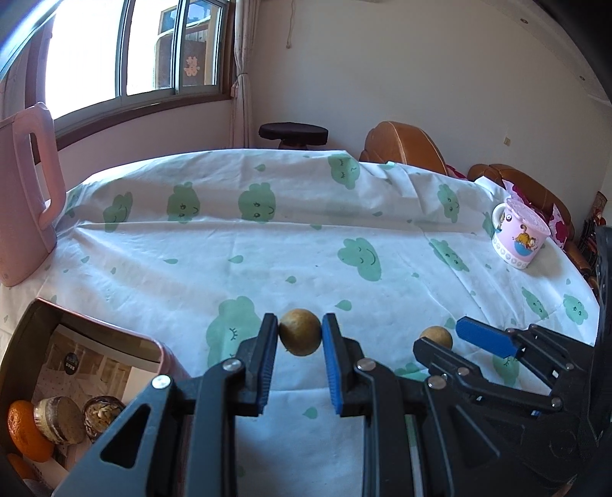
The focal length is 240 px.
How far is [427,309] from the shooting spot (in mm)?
184

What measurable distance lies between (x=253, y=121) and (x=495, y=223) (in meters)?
2.376

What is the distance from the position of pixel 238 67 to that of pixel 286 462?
2.352m

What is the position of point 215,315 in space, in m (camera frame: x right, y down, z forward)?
(-0.061, 0.039, 0.161)

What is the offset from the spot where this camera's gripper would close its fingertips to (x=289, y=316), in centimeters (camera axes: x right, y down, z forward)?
(-0.5, -0.5, -0.6)

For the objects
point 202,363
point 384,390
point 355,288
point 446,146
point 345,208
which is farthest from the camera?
point 446,146

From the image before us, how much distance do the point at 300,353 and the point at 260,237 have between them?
5.82 inches

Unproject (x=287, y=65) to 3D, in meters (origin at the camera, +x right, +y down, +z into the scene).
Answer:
(-0.115, -1.895, 1.662)

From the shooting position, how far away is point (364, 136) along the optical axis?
79.30 inches

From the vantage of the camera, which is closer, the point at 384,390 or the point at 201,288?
the point at 384,390

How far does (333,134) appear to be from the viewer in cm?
206.3

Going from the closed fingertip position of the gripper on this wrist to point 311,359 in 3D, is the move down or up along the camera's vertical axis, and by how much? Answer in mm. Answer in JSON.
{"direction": "down", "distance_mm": 29}

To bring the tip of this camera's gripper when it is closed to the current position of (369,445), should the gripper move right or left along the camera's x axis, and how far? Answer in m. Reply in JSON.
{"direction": "right", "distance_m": 0.019}

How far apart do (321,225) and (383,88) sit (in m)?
2.251

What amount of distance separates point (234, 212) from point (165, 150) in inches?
54.64

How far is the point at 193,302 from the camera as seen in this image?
0.547ft

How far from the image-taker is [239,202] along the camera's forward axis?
0.847ft

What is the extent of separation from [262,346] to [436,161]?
4.232 feet

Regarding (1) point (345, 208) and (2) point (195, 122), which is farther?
(2) point (195, 122)

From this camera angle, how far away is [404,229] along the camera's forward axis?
0.284 metres

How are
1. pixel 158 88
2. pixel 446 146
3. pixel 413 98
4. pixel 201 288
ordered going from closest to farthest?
pixel 201 288
pixel 158 88
pixel 413 98
pixel 446 146

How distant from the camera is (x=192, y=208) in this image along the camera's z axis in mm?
251

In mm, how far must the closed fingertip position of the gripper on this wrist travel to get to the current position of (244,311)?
55

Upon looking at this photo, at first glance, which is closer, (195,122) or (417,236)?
(417,236)

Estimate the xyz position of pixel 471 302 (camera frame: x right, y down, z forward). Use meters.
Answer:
(0.177, 0.042, 0.190)

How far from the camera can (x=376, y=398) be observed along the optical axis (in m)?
0.061

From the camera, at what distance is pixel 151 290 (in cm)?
16.9
